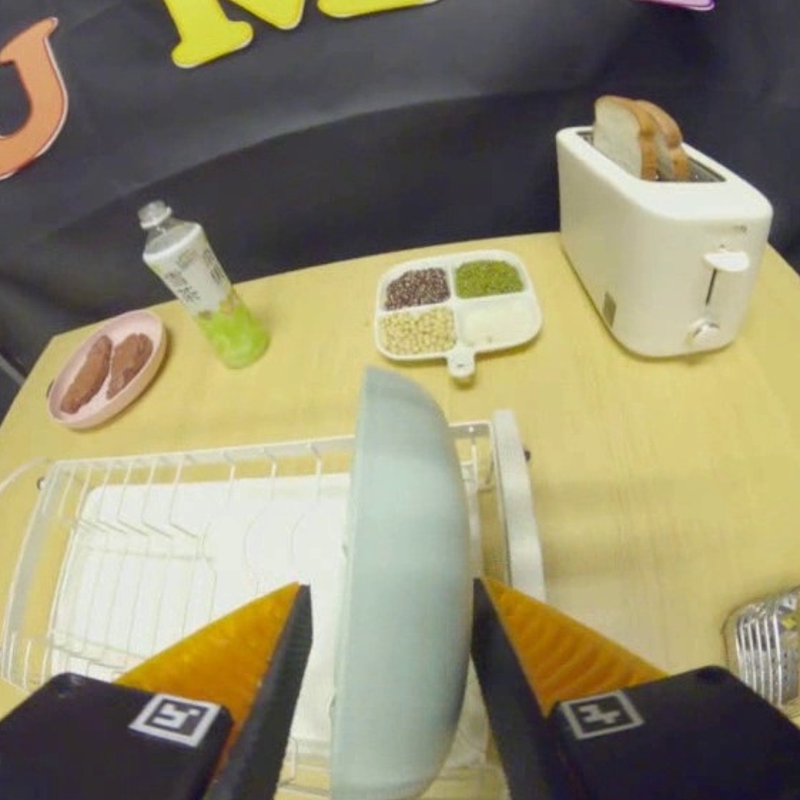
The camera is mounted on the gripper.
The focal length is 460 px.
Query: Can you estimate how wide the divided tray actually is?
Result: 16.6 cm
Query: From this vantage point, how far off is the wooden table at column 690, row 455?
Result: 29.5 cm
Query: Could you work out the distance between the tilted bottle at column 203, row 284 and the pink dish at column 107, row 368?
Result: 25.3 cm
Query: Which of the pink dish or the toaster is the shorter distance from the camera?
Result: the toaster
